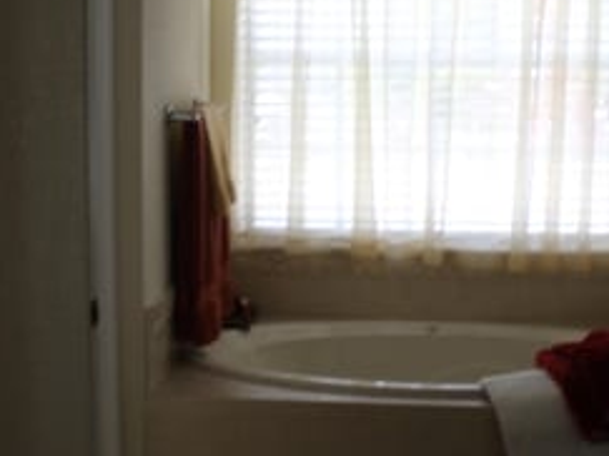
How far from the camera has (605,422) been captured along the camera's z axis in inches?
127

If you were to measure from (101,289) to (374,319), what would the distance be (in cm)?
147

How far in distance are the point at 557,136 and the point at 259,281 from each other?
1152 millimetres

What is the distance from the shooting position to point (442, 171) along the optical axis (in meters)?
4.25

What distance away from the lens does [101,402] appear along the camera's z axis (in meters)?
3.15

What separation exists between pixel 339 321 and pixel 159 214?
3.56 feet

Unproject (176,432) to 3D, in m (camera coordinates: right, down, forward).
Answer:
(-0.34, 0.54, 3.33)

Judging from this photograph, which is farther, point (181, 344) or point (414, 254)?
point (414, 254)

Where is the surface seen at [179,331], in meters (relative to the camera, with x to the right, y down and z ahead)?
(-0.36, 0.30, 3.65)

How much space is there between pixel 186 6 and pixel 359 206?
3.11 ft

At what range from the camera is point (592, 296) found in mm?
4322

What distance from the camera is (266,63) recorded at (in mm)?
4240

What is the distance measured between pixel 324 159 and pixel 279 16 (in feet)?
1.67

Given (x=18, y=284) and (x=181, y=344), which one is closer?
(x=18, y=284)

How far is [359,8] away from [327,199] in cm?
66

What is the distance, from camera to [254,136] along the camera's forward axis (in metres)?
4.27

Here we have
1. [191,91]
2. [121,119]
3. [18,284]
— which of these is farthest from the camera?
[191,91]

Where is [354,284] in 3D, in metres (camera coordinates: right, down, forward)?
(0.18, 0.20, 4.39)

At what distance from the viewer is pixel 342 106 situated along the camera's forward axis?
4.25 metres

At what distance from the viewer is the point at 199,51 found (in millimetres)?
4037

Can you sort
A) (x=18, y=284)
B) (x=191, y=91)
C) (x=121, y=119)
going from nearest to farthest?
(x=18, y=284), (x=121, y=119), (x=191, y=91)

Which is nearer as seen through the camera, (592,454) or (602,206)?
(592,454)

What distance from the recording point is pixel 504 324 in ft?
14.2
